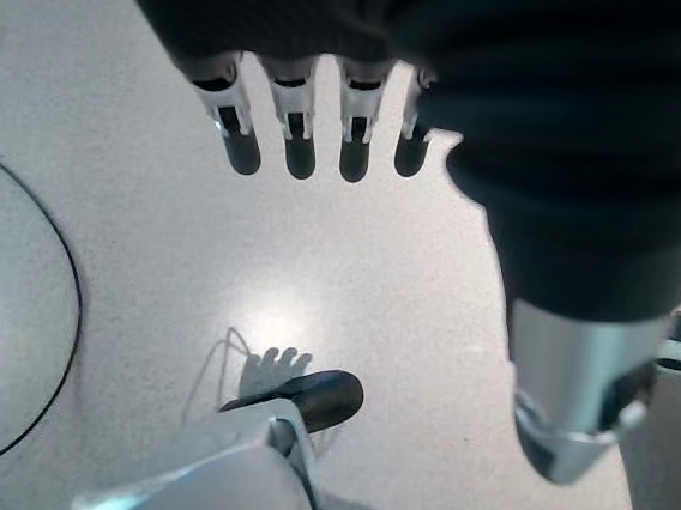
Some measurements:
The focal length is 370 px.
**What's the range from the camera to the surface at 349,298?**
0.559 m

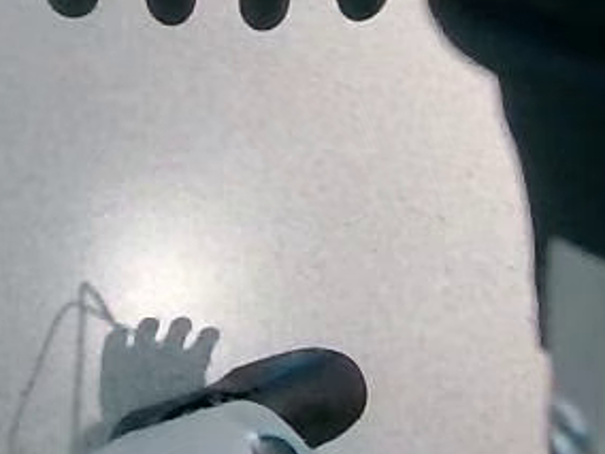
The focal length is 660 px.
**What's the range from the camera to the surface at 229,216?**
0.550 m

